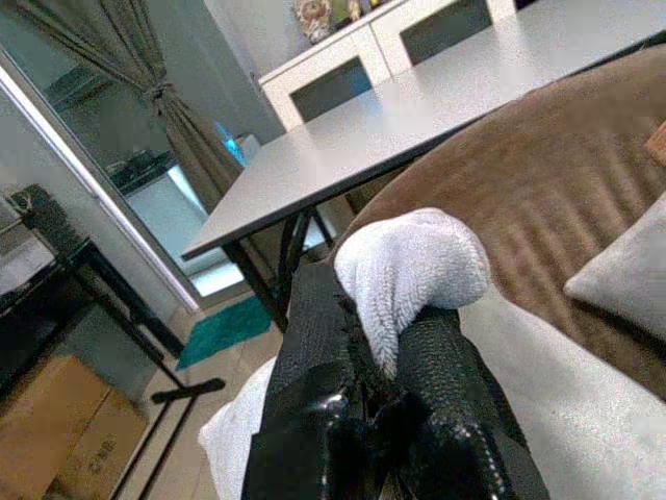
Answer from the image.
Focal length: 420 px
more remote of the point at (568, 100) and the point at (400, 158)	the point at (400, 158)
the point at (226, 202) camera depth	93.5 cm
the point at (505, 26) vs the point at (658, 39) nearer camera	the point at (658, 39)
depth reading for the point at (634, 297)	39.5 cm
the point at (638, 48) camera range	55.0 cm
measured distance the point at (505, 26) to the point at (658, 39)	52.5 cm
